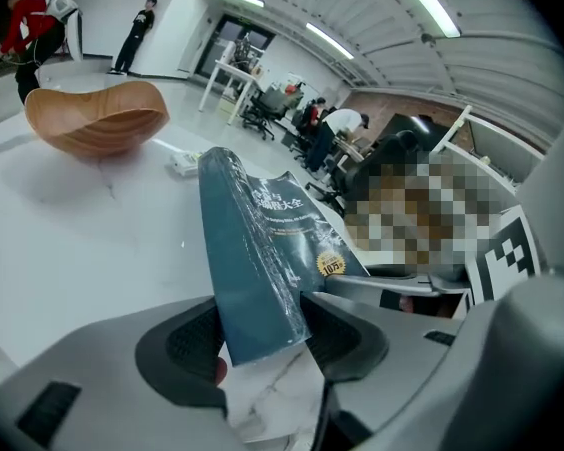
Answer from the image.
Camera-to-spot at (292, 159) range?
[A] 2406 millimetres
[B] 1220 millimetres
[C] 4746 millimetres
A
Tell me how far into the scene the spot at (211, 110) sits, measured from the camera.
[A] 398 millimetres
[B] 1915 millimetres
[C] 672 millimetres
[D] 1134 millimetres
B
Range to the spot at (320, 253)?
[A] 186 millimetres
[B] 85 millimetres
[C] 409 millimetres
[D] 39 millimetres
A
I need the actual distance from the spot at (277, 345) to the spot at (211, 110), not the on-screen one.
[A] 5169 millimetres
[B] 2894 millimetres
B
